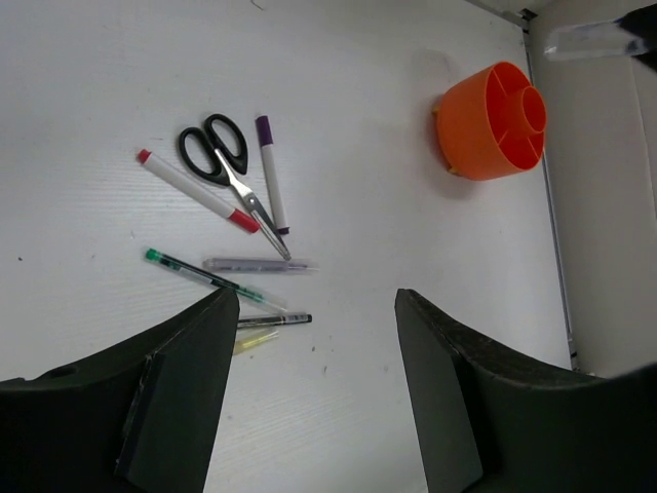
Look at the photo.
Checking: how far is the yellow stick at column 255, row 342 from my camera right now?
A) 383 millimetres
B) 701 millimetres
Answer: A
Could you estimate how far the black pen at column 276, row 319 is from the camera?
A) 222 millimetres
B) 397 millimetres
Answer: B
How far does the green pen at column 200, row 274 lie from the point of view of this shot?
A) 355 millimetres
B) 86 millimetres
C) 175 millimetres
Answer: A
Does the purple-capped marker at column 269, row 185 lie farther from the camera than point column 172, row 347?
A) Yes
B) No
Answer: A
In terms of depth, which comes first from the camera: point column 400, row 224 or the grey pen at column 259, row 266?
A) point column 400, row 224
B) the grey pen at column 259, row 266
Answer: B
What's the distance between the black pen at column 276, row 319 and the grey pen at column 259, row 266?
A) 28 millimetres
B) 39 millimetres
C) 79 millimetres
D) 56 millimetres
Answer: D
